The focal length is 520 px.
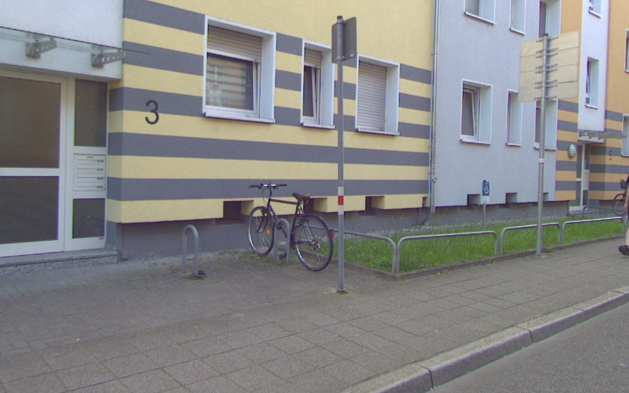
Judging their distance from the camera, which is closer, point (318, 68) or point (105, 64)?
point (105, 64)

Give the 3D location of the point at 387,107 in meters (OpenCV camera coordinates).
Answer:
(1.44, -1.71, 10.41)

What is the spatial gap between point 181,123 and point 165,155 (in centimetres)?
49

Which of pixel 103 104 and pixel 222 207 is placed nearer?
pixel 103 104

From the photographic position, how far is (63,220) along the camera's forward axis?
6.34m

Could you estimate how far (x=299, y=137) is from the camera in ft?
27.8

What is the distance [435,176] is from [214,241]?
532cm

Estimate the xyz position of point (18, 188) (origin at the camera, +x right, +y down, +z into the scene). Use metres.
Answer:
(-3.50, -0.08, 5.96)

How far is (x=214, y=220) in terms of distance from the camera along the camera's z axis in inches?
298

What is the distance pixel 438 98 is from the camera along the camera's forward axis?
11.1 meters

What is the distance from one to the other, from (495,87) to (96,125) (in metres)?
9.50

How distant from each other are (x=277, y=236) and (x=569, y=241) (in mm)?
5768

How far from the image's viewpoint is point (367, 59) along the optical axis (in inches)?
390

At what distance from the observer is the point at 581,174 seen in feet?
55.3

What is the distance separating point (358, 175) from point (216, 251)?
10.7 feet

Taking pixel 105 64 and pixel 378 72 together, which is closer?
pixel 105 64

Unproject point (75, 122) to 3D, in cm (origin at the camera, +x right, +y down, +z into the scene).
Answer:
(-302, -91, 636)

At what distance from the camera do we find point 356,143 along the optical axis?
31.0 ft

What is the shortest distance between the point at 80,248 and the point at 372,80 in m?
6.12

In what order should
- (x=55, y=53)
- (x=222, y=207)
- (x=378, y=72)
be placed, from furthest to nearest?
(x=378, y=72)
(x=222, y=207)
(x=55, y=53)

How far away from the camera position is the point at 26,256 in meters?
5.97

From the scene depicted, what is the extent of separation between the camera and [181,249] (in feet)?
23.7

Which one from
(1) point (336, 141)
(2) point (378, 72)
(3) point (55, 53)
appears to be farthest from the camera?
(2) point (378, 72)
